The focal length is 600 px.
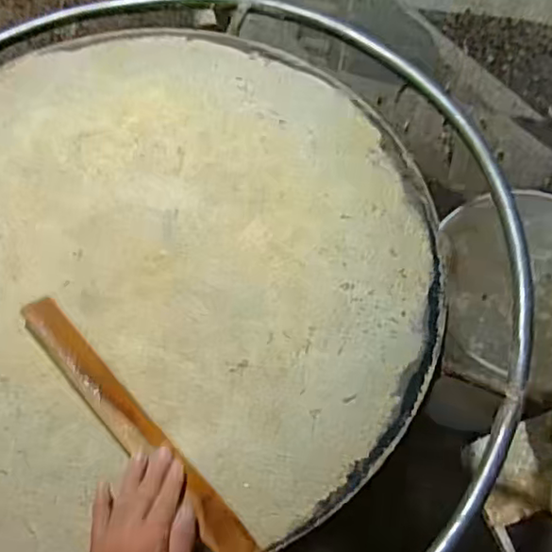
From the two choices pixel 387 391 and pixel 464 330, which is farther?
pixel 464 330

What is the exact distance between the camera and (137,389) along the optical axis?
1.815ft

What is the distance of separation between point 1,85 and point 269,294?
0.436 meters

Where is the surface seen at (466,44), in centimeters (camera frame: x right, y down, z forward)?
(26.7, -32.2, 91.9)

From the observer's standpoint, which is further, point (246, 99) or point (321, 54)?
point (321, 54)

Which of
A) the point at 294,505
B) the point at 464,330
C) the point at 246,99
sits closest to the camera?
the point at 294,505

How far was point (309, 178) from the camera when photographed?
67.7 cm

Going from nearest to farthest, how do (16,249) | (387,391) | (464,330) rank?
(387,391)
(16,249)
(464,330)

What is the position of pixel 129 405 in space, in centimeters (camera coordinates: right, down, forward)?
(-13.8, 12.2, 54.5)

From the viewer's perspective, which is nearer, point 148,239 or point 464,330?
point 148,239

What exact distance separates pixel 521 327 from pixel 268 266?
10.42 inches

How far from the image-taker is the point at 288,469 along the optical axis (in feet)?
1.728

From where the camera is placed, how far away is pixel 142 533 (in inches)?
17.70

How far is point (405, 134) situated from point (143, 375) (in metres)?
0.676

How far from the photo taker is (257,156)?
2.276ft

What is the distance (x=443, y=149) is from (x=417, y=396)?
599mm

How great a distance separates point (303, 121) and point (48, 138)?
0.293 m

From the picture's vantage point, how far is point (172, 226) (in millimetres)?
637

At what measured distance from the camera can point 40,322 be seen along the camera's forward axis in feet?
1.912

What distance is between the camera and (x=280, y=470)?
1.726ft

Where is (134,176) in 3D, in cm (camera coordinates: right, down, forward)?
(-15.8, -10.6, 67.0)

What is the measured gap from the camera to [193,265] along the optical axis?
616 millimetres

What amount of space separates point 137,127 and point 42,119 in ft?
0.377
